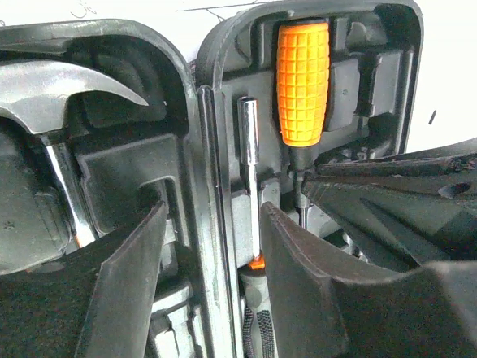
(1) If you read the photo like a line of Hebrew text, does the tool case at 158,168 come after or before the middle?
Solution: after
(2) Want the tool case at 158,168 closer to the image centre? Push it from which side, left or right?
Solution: left
